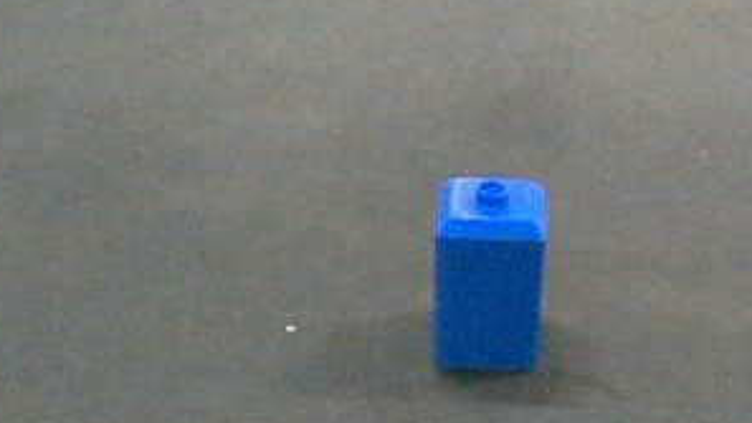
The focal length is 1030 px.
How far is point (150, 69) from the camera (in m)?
0.748
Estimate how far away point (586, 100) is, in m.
0.729
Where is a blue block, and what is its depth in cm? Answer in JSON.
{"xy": [495, 277], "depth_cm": 42.4}
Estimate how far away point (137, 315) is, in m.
0.480
